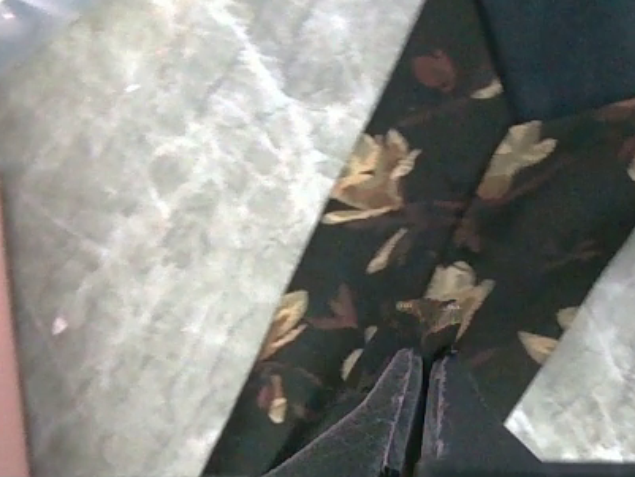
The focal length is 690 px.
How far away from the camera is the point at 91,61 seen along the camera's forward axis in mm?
225

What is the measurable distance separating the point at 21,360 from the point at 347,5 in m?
0.148

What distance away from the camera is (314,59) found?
0.658 ft

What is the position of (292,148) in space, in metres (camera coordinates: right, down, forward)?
(-0.006, -0.025, 0.203)

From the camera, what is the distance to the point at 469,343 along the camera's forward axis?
0.179 meters

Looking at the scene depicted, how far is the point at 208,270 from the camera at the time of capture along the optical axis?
0.694 feet

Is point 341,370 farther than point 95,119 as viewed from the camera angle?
No

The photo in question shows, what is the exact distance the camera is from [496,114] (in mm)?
178

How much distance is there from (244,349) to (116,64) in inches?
3.65

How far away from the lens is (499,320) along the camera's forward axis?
176 millimetres

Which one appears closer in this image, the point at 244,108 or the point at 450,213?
the point at 450,213

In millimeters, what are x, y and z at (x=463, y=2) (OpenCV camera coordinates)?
(39, -63, 183)

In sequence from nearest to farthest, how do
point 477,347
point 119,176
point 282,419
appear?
point 477,347 < point 282,419 < point 119,176

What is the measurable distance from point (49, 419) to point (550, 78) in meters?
0.182

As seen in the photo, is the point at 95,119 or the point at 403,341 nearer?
the point at 403,341

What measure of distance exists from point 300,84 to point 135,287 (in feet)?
0.257

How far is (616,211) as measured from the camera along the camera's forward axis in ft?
0.545

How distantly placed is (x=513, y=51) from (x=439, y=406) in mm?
109

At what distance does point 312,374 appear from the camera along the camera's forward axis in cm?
19.8

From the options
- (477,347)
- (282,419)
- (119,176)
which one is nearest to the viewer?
(477,347)

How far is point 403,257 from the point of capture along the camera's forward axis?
0.187m

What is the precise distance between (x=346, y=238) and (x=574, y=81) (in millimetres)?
74

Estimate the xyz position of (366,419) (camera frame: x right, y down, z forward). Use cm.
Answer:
(0.7, 2.7, 10.1)
